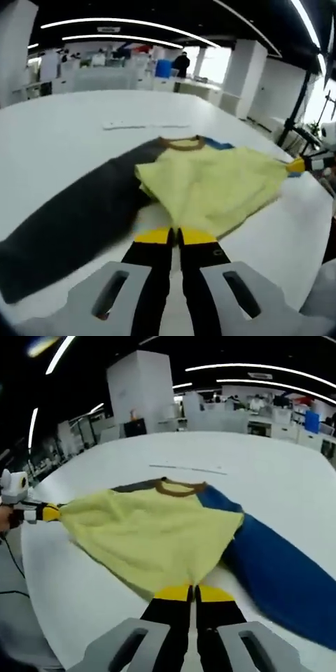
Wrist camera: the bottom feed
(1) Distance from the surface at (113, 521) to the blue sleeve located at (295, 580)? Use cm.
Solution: It comes to 32.6 centimetres.
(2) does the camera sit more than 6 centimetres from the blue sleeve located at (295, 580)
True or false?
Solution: True
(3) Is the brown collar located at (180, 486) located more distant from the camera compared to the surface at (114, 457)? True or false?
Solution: False
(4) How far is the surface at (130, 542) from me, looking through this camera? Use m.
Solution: Roughly 0.226 metres.
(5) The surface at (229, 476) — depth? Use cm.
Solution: It's about 36.7 centimetres away.
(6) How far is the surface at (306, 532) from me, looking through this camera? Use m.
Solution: 0.171 metres.
